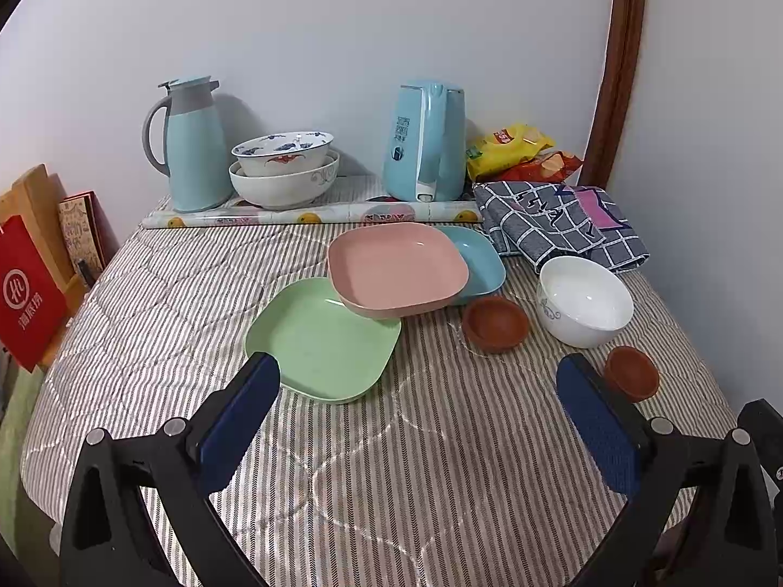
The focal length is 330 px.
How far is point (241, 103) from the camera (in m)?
0.536
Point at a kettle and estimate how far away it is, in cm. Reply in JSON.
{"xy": [426, 140], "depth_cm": 44.5}
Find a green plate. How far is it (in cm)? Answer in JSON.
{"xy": [322, 339], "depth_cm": 32.7}
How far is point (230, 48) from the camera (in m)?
0.466
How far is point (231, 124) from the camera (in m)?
0.556
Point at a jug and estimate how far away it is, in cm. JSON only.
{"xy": [188, 145], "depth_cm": 44.1}
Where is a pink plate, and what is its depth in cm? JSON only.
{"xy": [398, 269], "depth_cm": 38.0}
